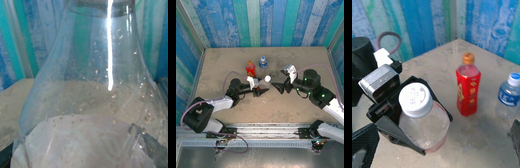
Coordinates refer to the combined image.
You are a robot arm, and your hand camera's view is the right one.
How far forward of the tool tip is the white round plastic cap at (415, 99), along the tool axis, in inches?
1.4

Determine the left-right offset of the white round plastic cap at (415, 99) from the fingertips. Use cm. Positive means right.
-2.7

